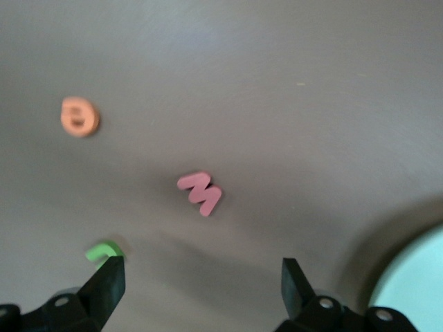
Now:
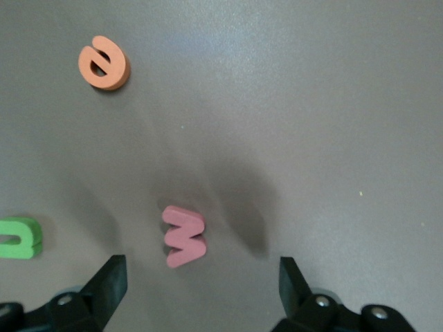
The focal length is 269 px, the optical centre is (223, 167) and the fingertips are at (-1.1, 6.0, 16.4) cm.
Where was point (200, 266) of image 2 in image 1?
[226, 204]
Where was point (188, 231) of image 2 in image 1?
[201, 185]
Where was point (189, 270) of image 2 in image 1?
[221, 211]
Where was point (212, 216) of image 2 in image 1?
[212, 167]
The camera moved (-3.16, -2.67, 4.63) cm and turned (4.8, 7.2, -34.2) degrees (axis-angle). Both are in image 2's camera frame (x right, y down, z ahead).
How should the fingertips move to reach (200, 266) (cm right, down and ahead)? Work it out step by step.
Match in image 1: (226, 204)
Lens distortion: small
Without the rotation = (226, 204) rotated by (-4.8, -7.2, 34.2) degrees = (165, 212)
Parallax in y = 212 - 266 = -54 px
Pixels from centre = 212 - 167 = 45 px
Depth = (focal length * move down - pixels from centre * move ahead) / parallax = (269 * (-2.67) - 45 * 4.63) / (-54) = (-718.23 - 208.35) / (-54) = -926.58 / (-54) = 17.2 cm
Right of the camera = (x - centre x) * depth / focal length = (200 - 223) * 17.2 / 269 = -1.5 cm
Down from the camera = (y - centre y) * depth / focal length = (266 - 167) * 17.2 / 269 = 6.3 cm
From the fingertips = (right, down, depth) - fingertips = (-1.5, 6.3, 17.2) - (-1.1, 6.0, 16.4) = (-0.4, 0.3, 0.8) cm
Between the fingers? maybe
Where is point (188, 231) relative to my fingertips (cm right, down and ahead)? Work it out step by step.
Match in image 1: (201, 185)
Lens distortion: small
Without the rotation = (201, 185) rotated by (-4.8, -7.2, 34.2) degrees = (155, 181)
Parallax in y = 181 - 231 = -50 px
Pixels from centre = 181 - 167 = 14 px
Depth = (focal length * move down - pixels from centre * move ahead) / parallax = (269 * (-2.67) - 14 * 4.63) / (-50) = (-718.23 - 64.82) / (-50) = -783.05 / (-50) = 15.7 cm
Right of the camera = (x - centre x) * depth / focal length = (188 - 223) * 15.7 / 269 = -2.0 cm
Down from the camera = (y - centre y) * depth / focal length = (231 - 167) * 15.7 / 269 = 3.7 cm
From the fingertips = (right, down, depth) - fingertips = (-2.0, 3.7, 15.7) - (-1.1, 6.0, 16.4) = (-0.9, -2.3, -0.7) cm
Between the fingers? no
